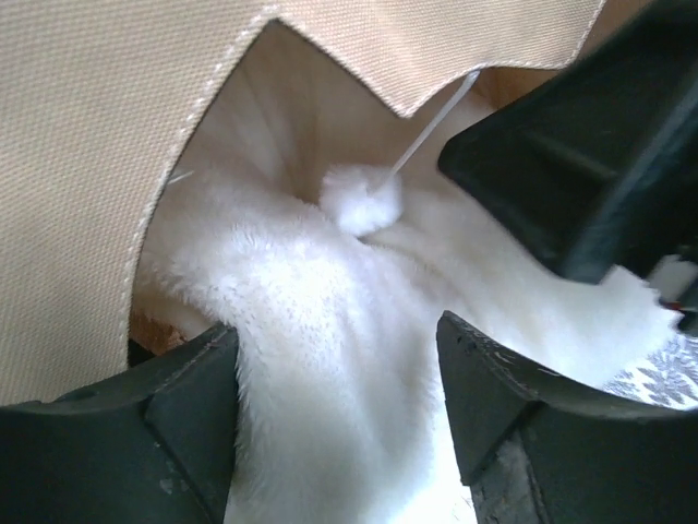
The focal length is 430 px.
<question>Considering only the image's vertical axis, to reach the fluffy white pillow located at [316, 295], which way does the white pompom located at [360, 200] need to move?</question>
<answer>down</answer>
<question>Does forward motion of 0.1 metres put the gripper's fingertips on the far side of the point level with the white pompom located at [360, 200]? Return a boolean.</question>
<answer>true</answer>
